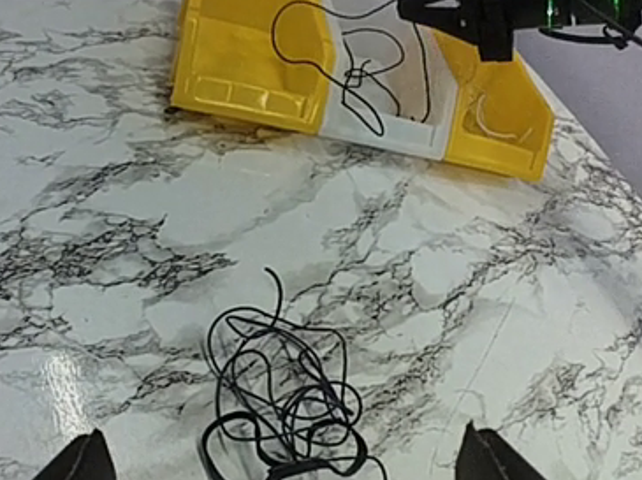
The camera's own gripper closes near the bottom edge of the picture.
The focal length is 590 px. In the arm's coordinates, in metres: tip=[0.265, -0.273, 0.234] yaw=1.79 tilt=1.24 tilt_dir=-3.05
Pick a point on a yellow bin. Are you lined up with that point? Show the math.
Yellow bin: at (247, 92)
Going straight down, the gripper lands: below the picture
Gap right in the picture ≈ 0.038 m
Gap up in the picture ≈ 0.337 m
Picture right, in the arm's axes = (cos(yaw), sin(yaw)) = (cos(1.79), sin(1.79)) = (-0.217, 0.976)
Picture up, in the arm's axes = (-sin(yaw), cos(yaw)) = (-0.976, -0.217)
Move = gap right × picture right + gap up × picture up = 0.038 × (-0.217, 0.976) + 0.337 × (-0.976, -0.217) = (-0.337, -0.036) m
New position = tip + move = (0.265, -0.273) + (-0.337, -0.036) = (-0.072, -0.309) m
Distance to move = √((-0.337)² + (-0.036)²) = 0.339 m
Lined up (within 0.02 m)? 0.339 ≥ 0.02, so no
